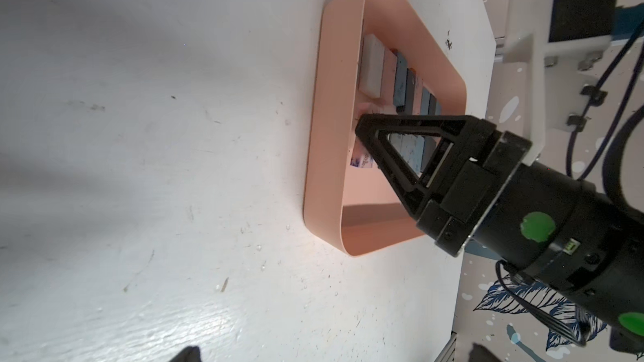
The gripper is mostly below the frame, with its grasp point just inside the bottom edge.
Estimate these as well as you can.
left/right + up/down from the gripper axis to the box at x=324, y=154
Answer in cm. Shift 0.6 cm left and 2.8 cm up.
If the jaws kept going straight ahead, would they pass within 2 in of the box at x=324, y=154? yes
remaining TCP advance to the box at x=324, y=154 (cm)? 12.7 cm more.
